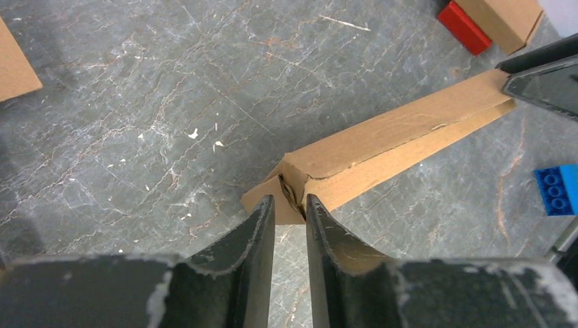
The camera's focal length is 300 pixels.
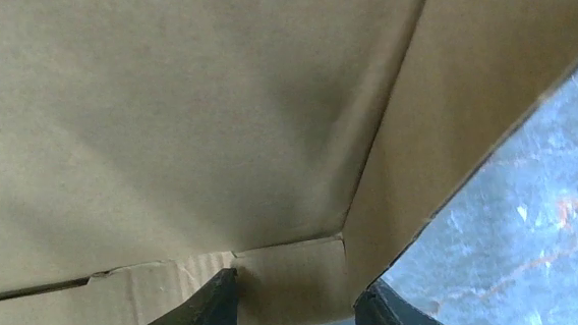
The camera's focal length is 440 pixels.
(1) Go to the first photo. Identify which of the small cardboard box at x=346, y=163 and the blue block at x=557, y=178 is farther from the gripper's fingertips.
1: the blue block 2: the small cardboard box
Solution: 1
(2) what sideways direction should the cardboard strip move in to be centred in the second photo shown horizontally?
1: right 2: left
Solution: 2
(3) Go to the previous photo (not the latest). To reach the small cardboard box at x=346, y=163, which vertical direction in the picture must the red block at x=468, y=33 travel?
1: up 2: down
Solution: 2
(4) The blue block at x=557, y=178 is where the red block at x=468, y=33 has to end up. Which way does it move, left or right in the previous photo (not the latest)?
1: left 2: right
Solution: 2
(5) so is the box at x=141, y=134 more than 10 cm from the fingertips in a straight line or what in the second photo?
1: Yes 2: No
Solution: 2
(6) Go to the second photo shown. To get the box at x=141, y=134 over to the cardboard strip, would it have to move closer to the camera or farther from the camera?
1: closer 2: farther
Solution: 1
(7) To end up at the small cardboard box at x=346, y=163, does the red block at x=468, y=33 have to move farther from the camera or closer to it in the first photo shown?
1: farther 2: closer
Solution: 2
